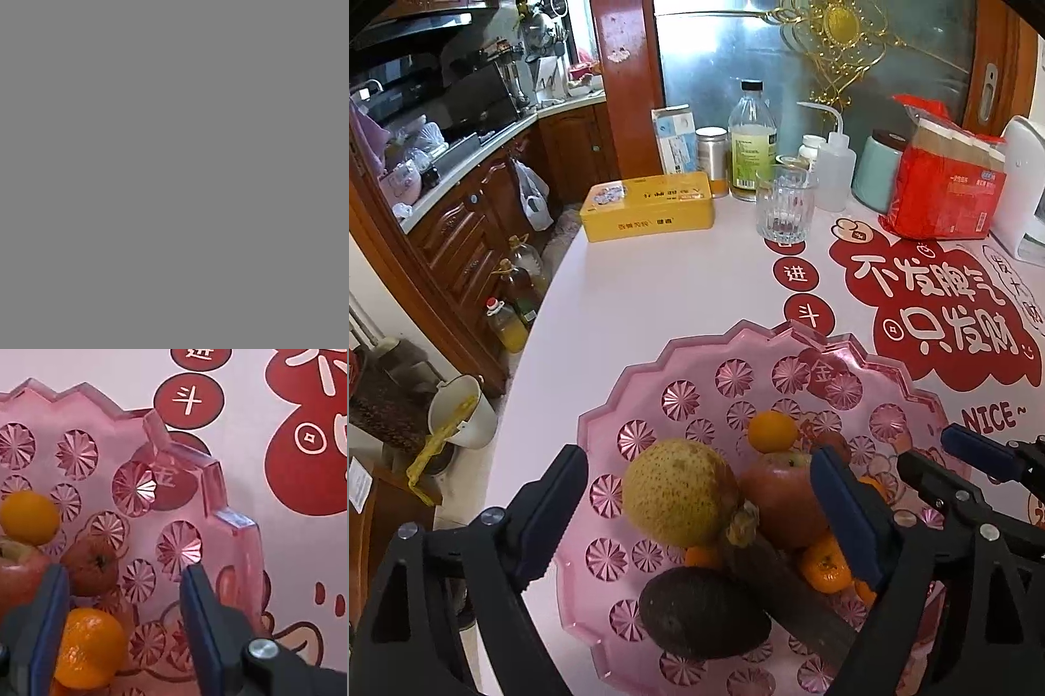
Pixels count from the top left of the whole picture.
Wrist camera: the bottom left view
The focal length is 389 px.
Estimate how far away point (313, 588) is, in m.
0.20
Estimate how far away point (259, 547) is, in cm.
14.9
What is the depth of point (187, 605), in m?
0.11
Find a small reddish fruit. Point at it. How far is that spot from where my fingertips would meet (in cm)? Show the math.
Where the fingertips would meet: pixel (126, 580), depth ≈ 12.9 cm
Small reddish fruit: pixel (91, 565), depth ≈ 18.9 cm
Forward = object depth − fingertip depth = 18.9 − 12.9 = 6.0 cm
Right of the fingertips ≈ -1.7 cm
Down from the fingertips ≈ 0.9 cm
Distance = √(forward² + right² + down²) = √(6.0² + (-1.7)² + 0.9²) = 6.3 cm
